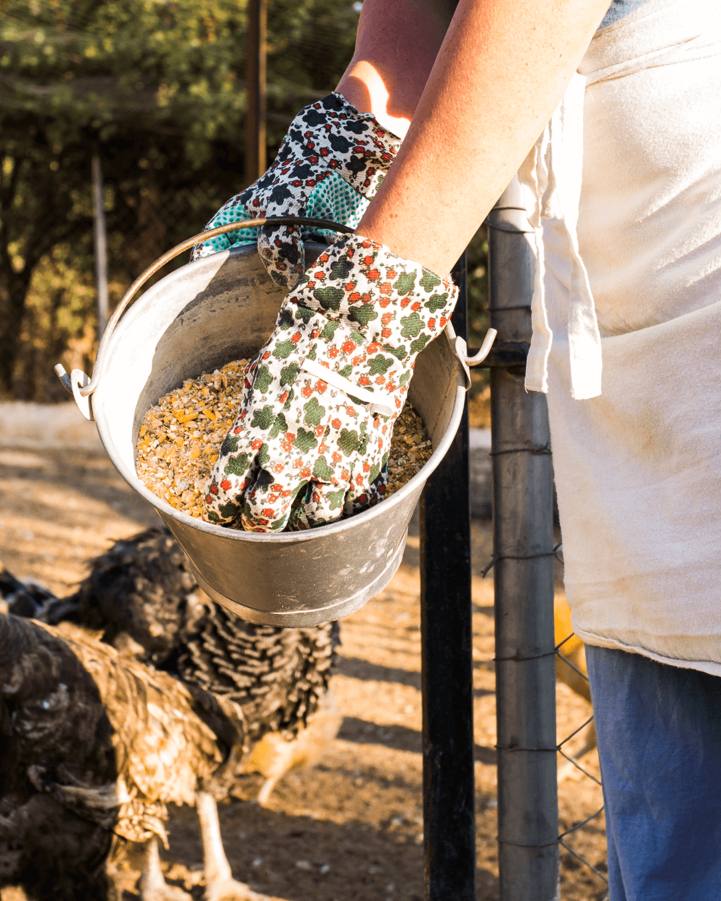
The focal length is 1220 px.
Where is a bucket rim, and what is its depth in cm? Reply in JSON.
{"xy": [324, 528], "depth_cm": 83.0}
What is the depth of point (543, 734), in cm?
112.0
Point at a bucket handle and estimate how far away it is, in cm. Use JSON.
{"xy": [91, 386], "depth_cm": 86.3}
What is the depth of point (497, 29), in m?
0.766
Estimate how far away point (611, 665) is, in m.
0.923
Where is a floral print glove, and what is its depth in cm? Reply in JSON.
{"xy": [327, 391], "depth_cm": 84.3}
